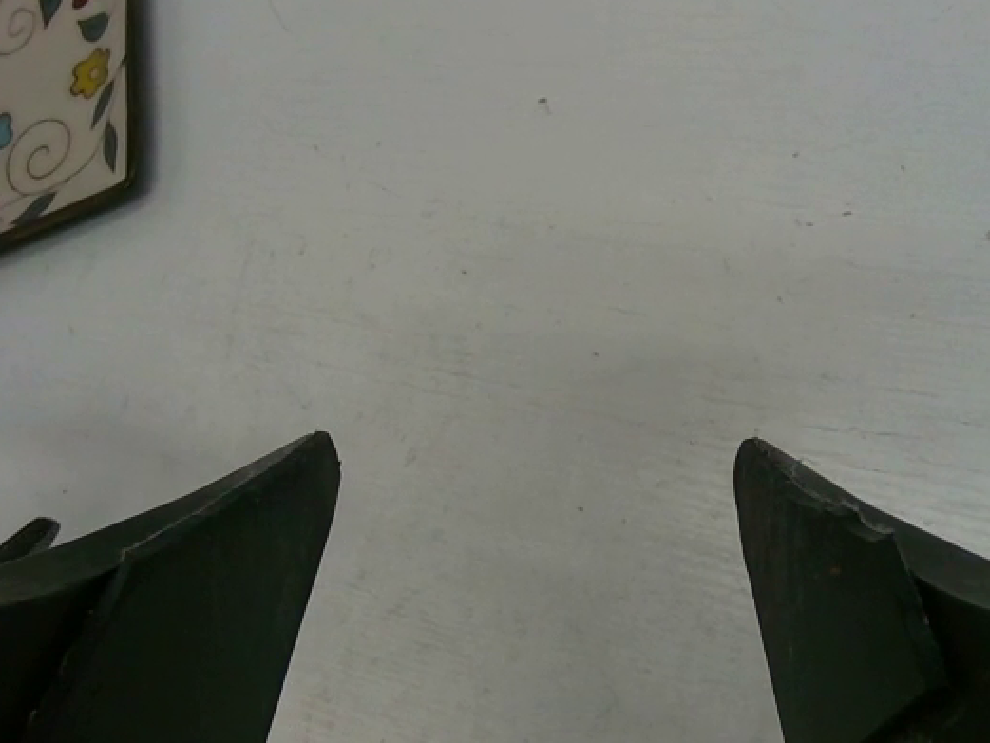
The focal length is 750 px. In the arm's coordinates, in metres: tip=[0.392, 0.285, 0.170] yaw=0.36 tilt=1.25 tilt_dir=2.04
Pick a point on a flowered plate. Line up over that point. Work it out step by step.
Flowered plate: pixel (46, 152)
Spot straight below the gripper: (661, 545)
Offset right in the picture ~ -0.353 m
Offset up in the picture ~ 0.231 m
Picture right, in the arm's axes = (cos(yaw), sin(yaw)) = (cos(0.36), sin(0.36)) = (0.936, 0.352)
Picture up, in the arm's axes = (-sin(yaw), cos(yaw)) = (-0.352, 0.936)
Move = offset right * picture right + offset up * picture up = -0.353 * (0.936, 0.352) + 0.231 * (-0.352, 0.936) = (-0.412, 0.092) m
Goal = tip + move = (0.392, 0.285) + (-0.412, 0.092) = (-0.020, 0.377) m
Distance to move = sqrt((-0.412)**2 + 0.092**2) = 0.422 m
Lined up to begin with (within 0.02 m)? 0.422 >= 0.02, so no
